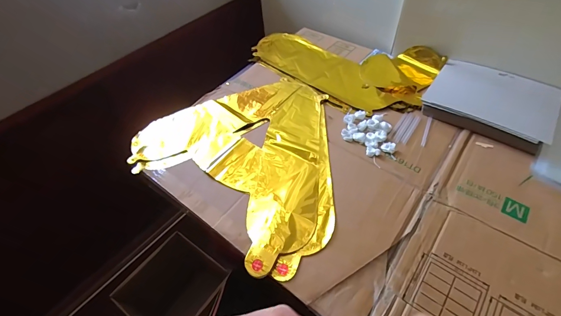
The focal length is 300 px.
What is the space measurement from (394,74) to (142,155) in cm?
56.1

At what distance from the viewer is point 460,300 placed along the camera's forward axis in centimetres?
37.5

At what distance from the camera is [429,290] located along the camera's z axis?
38.5 cm

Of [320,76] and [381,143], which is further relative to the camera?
[320,76]

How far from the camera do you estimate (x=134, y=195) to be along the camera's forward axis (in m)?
1.20

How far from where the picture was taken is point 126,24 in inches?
33.70

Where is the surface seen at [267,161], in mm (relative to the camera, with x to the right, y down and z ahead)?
(-23, 6, 525)

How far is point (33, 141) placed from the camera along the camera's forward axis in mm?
759

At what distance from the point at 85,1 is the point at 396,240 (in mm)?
851

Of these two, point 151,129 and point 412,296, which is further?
point 151,129

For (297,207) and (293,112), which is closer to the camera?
(297,207)

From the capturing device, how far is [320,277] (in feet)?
1.32

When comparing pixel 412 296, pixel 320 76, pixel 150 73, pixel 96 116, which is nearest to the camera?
pixel 412 296

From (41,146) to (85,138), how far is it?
5.33 inches

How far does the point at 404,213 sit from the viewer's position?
452 mm

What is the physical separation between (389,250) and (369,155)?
17.1 cm

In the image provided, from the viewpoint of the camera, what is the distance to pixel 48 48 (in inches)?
26.76

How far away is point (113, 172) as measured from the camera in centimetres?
106.6

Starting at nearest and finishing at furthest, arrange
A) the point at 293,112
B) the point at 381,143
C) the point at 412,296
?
the point at 412,296 < the point at 381,143 < the point at 293,112

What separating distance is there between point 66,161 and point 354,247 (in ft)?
2.90

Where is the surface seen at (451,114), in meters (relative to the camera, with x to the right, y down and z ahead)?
(0.331, -0.084, 0.573)

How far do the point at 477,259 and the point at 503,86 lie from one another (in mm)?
379

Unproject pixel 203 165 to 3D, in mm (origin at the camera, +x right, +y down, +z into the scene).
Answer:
(-137, 14, 528)
